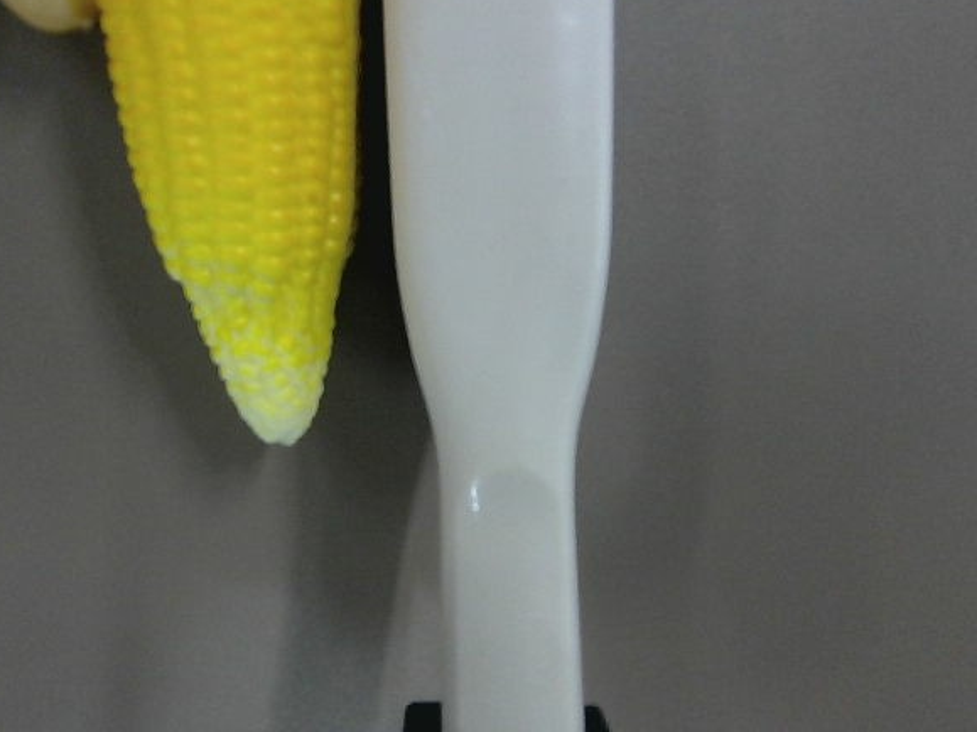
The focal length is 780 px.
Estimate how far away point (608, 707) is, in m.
0.198
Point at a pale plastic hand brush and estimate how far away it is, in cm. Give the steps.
Pixel: (498, 10)
Opposite edges: (409, 327), (598, 327)
Size in the image = 598 - 409 = 189 px
True size ≈ 2.9 cm
Distance from the camera = focal length × true size / size in the image = 780 × 2.9 / 189 = 12.0 cm
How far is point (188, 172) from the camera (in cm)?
13.1
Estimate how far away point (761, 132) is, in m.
0.192
